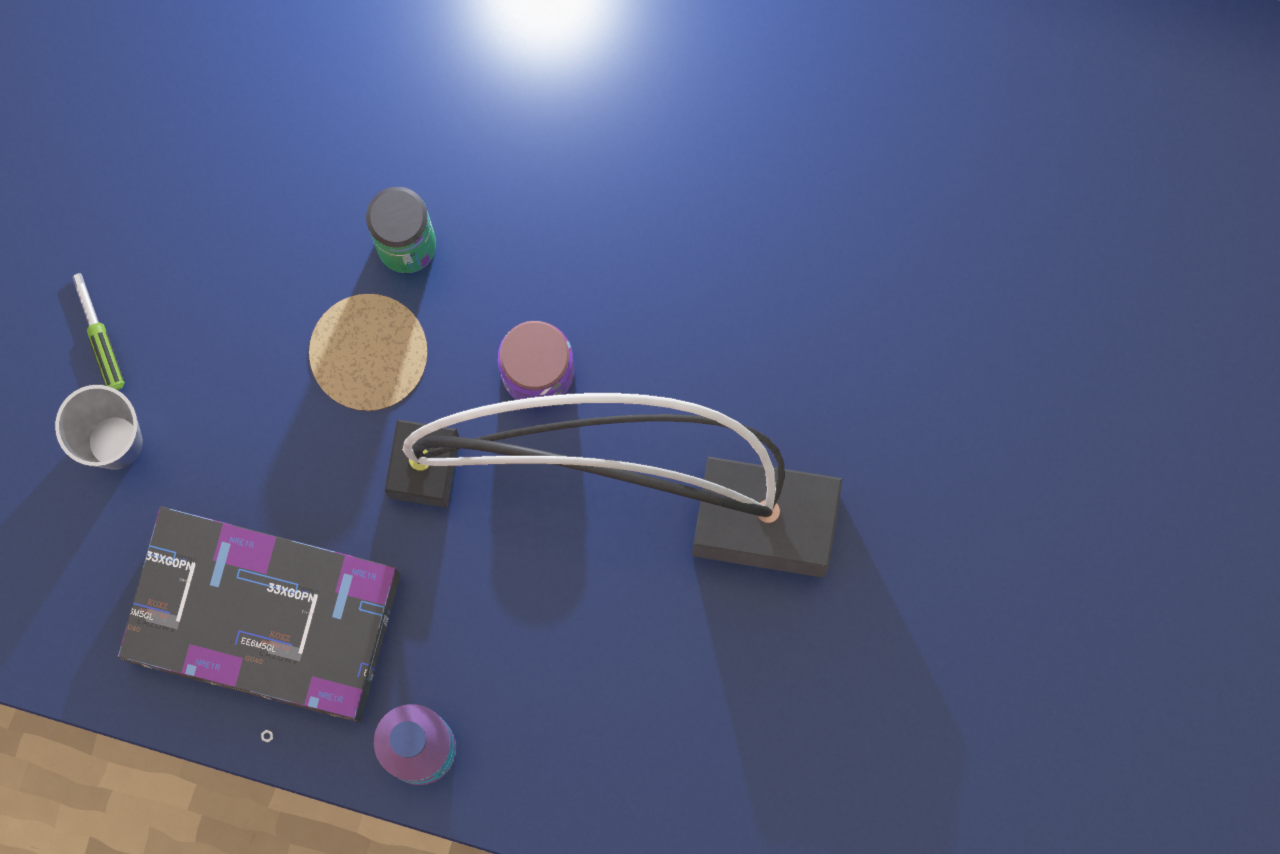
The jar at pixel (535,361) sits 3.15 m from the camera.
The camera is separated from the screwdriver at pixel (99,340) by 3.24 m.
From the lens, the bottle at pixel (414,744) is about 3.04 m away.
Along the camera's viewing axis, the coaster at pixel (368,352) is 3.25 m out.
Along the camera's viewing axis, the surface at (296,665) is 3.15 m out.
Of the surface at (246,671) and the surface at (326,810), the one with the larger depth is the surface at (326,810).
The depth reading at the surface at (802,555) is 3.13 m.
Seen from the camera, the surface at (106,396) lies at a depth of 3.16 m.
